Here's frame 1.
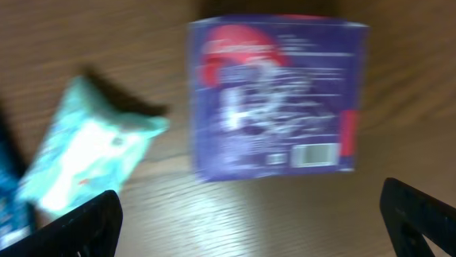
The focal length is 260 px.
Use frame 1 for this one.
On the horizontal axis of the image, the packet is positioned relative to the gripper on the left.
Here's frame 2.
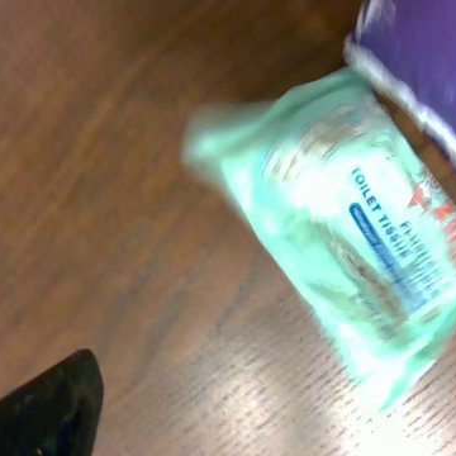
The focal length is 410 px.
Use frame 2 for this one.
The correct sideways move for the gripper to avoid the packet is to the left.
